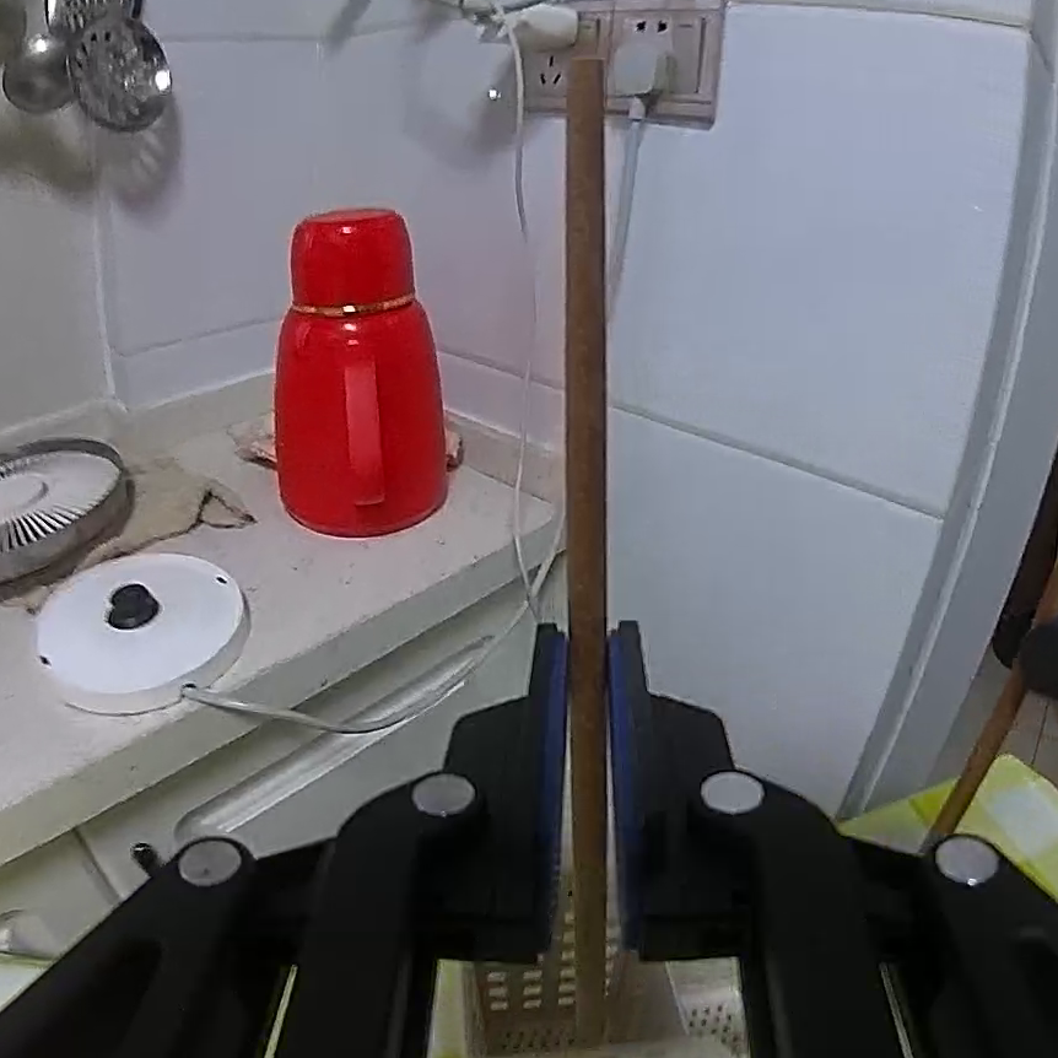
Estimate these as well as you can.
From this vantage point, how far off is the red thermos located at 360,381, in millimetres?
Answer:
498 millimetres
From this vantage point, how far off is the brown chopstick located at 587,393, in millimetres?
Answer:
114 millimetres
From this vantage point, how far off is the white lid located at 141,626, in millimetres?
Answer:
407 millimetres
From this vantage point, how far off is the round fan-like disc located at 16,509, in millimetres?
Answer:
472 millimetres
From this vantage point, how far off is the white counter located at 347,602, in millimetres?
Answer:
492 millimetres
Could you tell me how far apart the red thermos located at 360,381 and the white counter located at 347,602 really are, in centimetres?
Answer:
15.1 centimetres
